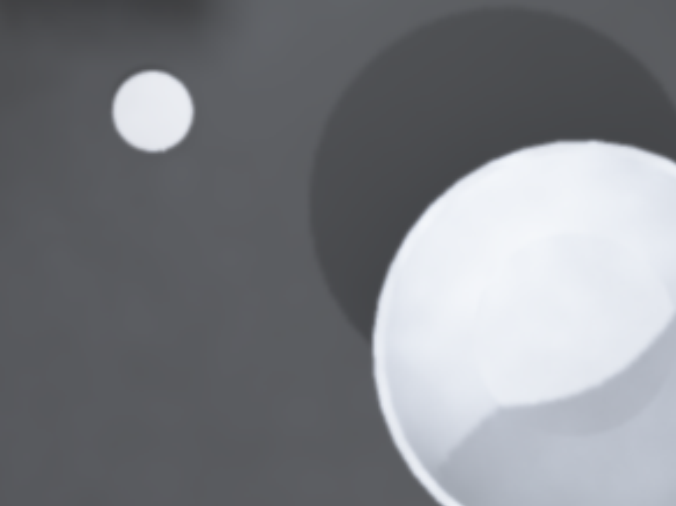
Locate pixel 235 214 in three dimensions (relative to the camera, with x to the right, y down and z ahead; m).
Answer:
(-0.033, -0.013, 0.459)

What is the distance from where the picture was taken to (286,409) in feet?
1.51

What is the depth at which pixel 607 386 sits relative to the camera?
0.45 meters

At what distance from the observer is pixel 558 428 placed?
448 mm

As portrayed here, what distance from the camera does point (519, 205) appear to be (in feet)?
1.42

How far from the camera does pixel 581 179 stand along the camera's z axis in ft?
1.40

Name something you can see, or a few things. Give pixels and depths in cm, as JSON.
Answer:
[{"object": "coin", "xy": [152, 110], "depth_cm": 45.7}, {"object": "bowl", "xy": [581, 349], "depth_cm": 44.6}]

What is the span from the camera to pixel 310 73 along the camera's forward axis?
45.3cm

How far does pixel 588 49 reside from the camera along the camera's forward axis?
0.44 metres

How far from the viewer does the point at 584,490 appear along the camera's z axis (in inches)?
17.17
